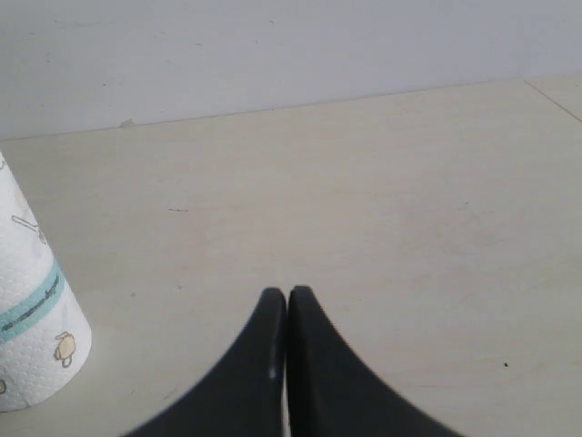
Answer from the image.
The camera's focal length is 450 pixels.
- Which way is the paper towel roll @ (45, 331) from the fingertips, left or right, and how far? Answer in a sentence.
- Lining my fingers up with the paper towel roll @ (45, 331) takes a sideways move of 6.2 inches left.
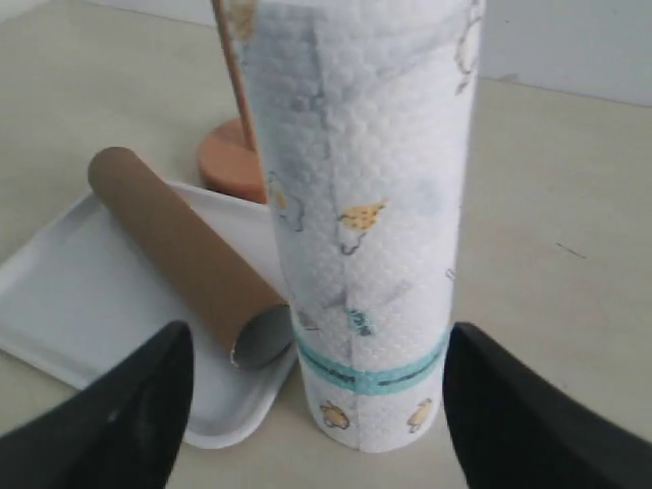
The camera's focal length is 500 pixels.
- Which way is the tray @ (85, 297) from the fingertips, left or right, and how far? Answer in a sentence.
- Lining my fingers up with the tray @ (85, 297) takes a sideways move of 7.1 inches left.
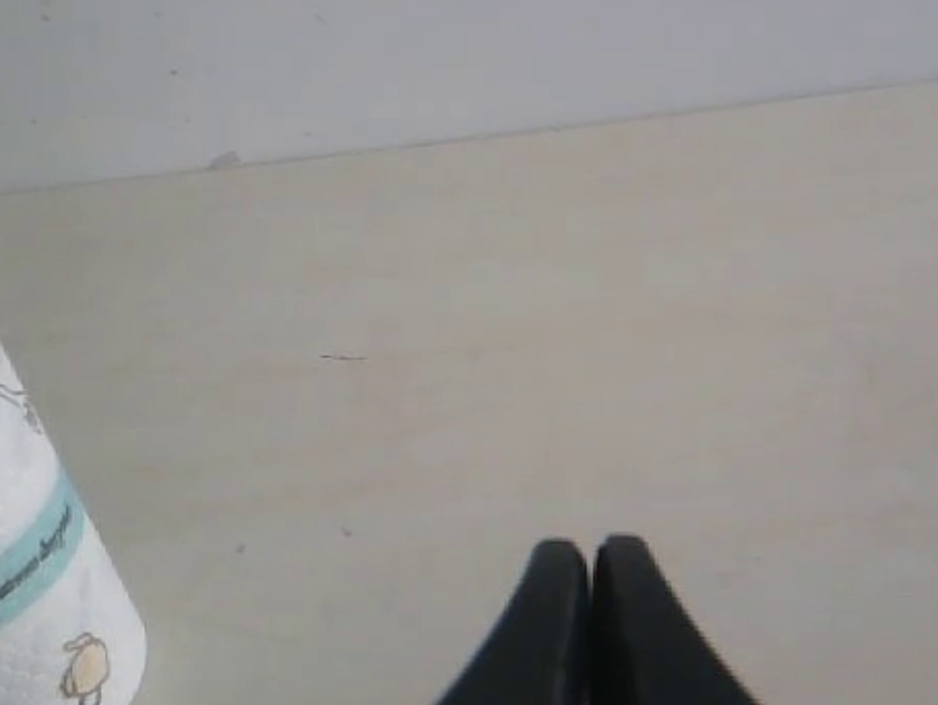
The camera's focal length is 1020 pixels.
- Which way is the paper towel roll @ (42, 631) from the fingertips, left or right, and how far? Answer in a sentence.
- Lining my fingers up with the paper towel roll @ (42, 631) takes a sideways move of 6.2 inches left.
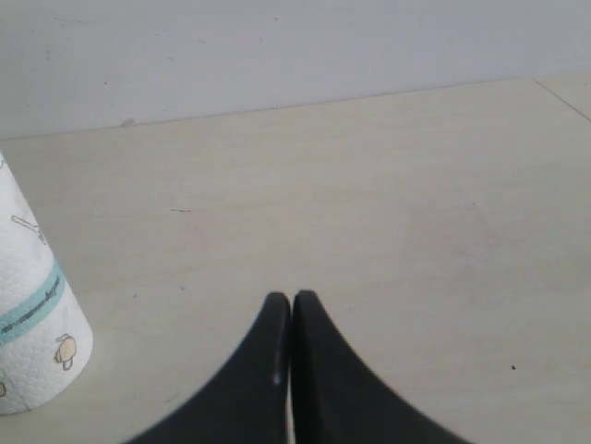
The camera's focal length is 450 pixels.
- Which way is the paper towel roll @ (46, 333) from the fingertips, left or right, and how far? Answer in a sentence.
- Lining my fingers up with the paper towel roll @ (46, 333) takes a sideways move of 6.2 inches left.
